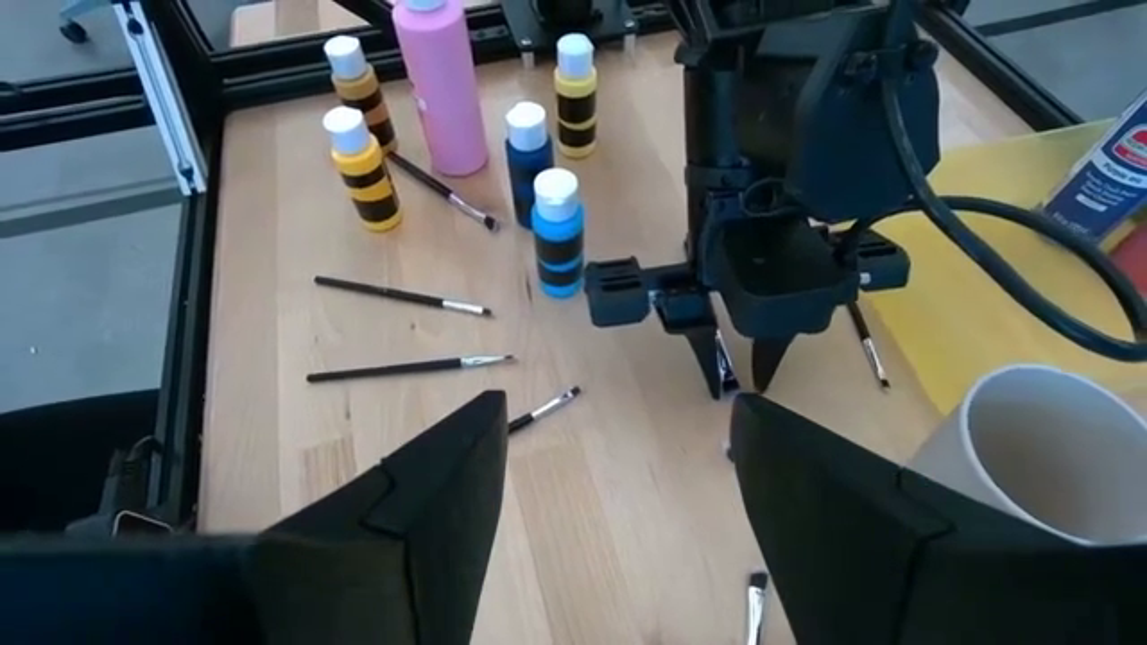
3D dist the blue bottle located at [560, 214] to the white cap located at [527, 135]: 7 cm
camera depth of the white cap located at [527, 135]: 39 cm
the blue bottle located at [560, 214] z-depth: 36 cm
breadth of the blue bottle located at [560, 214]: 3 cm
